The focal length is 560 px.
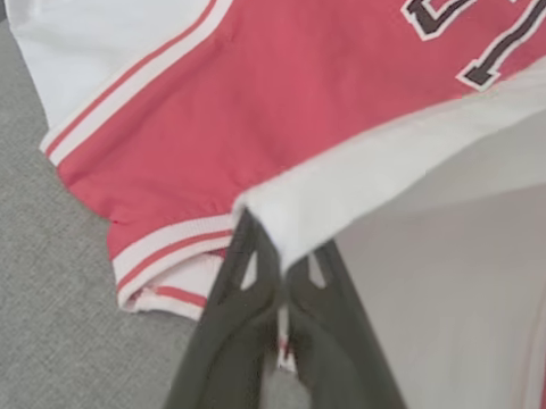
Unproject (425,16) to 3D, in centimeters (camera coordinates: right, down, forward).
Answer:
(6.1, -7.5, 21.4)

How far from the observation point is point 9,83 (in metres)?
0.266

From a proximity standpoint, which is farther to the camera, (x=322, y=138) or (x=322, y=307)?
(x=322, y=138)

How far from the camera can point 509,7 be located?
210 millimetres

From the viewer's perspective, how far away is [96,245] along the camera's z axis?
20.7 centimetres

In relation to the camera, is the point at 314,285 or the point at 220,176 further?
the point at 220,176

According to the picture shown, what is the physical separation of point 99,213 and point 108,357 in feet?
0.170

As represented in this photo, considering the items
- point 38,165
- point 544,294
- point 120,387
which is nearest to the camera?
point 544,294

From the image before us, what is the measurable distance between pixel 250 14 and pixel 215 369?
19.0 cm

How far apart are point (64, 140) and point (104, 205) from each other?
0.034 metres

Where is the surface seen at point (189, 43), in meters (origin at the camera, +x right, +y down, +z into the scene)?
(-0.035, -0.067, 0.229)

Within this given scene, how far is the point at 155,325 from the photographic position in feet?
0.620

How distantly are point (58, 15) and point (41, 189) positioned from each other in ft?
0.349

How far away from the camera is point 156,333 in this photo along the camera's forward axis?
0.188 metres

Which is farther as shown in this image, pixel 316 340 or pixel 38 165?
pixel 38 165

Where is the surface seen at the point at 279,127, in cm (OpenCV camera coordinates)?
(0.2, -2.9, 20.7)

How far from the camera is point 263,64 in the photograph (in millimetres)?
220

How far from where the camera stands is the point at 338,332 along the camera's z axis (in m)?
0.077

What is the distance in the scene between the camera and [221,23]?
233 millimetres

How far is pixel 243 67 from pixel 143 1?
0.077 meters

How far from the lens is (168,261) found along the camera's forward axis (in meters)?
0.187

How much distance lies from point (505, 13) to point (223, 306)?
18.5cm

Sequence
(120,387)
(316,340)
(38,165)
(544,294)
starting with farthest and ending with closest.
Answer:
(38,165) > (120,387) > (544,294) > (316,340)
